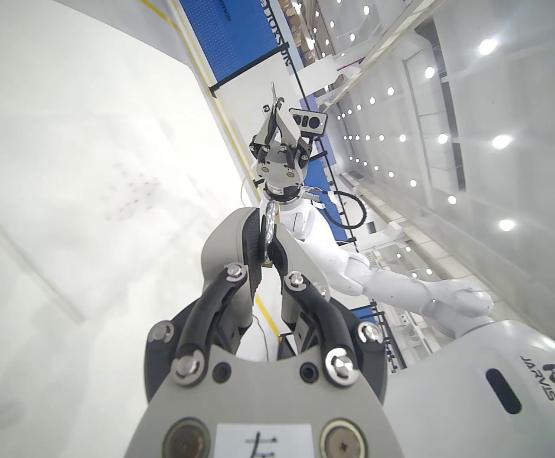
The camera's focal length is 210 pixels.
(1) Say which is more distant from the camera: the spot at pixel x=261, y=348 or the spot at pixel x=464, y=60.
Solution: Probably the spot at pixel x=464, y=60.
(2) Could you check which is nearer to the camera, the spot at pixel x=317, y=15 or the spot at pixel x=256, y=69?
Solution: The spot at pixel x=256, y=69, it seems.
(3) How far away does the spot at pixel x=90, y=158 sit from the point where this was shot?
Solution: It's about 0.24 meters away.
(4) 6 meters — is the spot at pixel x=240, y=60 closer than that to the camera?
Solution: Yes.
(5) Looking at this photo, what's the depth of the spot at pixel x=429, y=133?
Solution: 6.77 meters from the camera.
